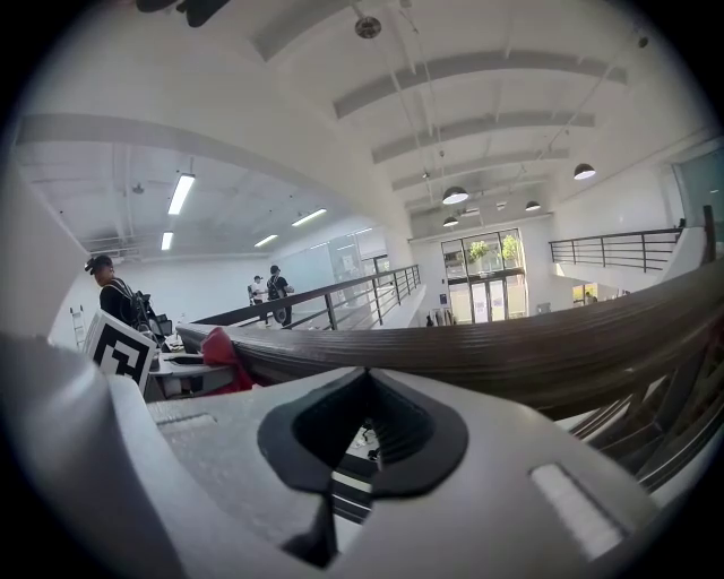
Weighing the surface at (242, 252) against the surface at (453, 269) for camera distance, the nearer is the surface at (242, 252).
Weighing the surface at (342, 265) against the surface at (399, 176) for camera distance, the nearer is the surface at (399, 176).
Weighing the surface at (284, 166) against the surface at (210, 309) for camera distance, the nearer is the surface at (284, 166).
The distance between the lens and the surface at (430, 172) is 4.12 m.
